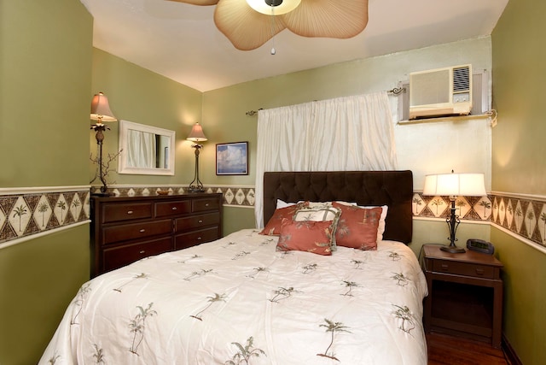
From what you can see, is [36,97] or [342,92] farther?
[342,92]

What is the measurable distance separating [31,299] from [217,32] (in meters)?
2.45

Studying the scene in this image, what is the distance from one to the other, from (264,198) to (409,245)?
165 centimetres

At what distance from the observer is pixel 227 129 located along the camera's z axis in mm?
3707

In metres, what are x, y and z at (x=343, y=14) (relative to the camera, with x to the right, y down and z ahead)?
(0.38, -0.90, 1.39)

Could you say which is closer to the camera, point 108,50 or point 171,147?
point 108,50

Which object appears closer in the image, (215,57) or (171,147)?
(215,57)

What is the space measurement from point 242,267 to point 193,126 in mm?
2688

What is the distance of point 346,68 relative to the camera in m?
2.91

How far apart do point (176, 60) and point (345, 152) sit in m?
2.15

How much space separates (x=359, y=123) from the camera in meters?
2.78

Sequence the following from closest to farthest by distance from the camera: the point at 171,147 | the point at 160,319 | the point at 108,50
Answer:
the point at 160,319 → the point at 108,50 → the point at 171,147

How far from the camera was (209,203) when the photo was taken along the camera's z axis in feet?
11.1

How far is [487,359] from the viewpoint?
1.80m

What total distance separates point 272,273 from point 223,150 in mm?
2519

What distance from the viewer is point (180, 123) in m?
3.61

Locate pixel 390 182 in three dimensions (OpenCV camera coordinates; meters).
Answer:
(1.15, 0.00, 2.54)

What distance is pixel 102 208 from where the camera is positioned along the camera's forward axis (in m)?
2.26

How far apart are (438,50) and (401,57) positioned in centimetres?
32

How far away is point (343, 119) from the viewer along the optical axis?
2.85 meters

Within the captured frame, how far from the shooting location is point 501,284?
6.15 feet

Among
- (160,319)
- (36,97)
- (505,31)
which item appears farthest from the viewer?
(505,31)

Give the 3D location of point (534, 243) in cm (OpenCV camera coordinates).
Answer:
(157, 36, 155)
